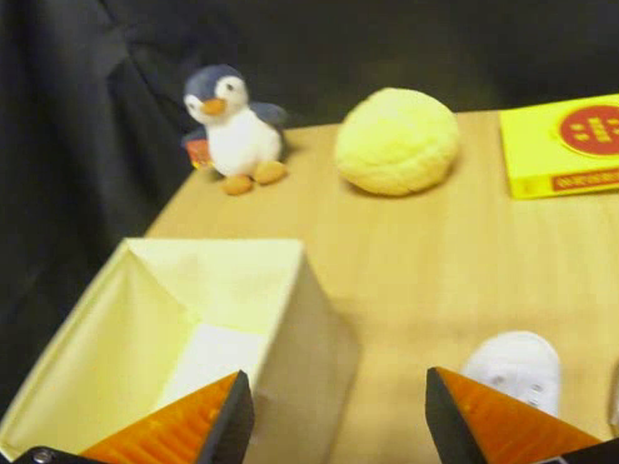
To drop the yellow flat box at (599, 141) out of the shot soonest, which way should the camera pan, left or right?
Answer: left
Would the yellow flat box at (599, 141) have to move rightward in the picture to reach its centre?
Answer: no
